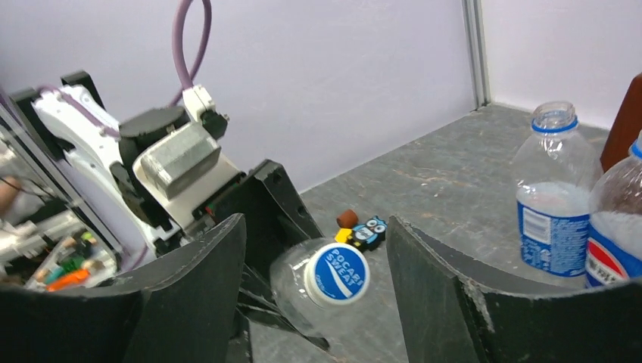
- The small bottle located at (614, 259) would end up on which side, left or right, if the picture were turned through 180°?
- left
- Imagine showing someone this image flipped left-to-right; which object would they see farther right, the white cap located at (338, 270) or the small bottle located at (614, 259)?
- the white cap
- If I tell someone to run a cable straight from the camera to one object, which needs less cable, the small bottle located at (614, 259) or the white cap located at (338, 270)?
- the white cap
